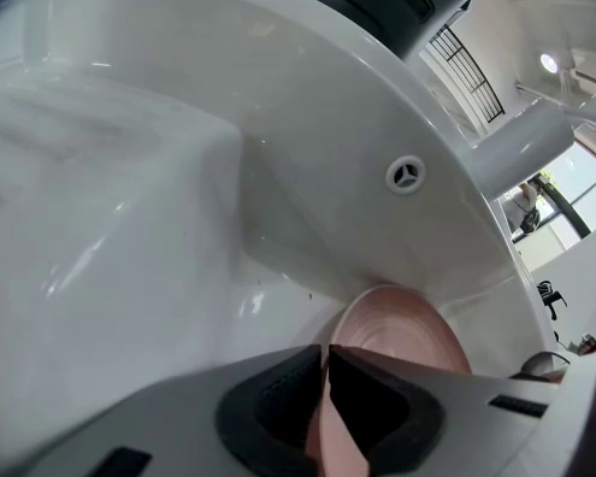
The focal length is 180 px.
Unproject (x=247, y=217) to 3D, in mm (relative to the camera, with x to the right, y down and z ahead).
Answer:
(-33, -14, 120)

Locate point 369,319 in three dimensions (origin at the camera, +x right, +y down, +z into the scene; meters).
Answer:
(0.069, 0.079, 0.157)

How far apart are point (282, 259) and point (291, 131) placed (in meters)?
0.090

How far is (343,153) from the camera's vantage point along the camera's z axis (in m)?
0.099

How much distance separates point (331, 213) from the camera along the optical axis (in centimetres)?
12.5

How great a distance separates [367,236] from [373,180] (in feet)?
0.153

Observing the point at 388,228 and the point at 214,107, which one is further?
the point at 388,228

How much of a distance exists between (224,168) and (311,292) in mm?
114

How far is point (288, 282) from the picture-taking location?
14.8 centimetres

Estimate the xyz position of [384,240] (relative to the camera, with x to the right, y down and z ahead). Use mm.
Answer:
(71, 1, 139)

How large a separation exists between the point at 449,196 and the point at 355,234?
3.13 inches

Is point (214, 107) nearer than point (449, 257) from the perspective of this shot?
Yes

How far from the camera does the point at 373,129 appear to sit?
0.293ft

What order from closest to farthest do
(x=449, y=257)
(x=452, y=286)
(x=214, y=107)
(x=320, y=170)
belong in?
1. (x=214, y=107)
2. (x=320, y=170)
3. (x=449, y=257)
4. (x=452, y=286)

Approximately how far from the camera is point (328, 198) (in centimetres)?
11.7

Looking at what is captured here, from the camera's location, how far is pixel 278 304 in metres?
0.133

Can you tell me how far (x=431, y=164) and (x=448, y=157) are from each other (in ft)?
0.045

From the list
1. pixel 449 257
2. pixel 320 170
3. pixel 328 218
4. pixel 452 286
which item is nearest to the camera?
pixel 320 170

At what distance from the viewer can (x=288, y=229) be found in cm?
13.1

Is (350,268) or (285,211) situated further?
(350,268)

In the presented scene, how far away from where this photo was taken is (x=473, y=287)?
0.601 feet

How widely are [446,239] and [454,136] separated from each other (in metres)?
0.116

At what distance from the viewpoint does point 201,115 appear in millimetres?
76
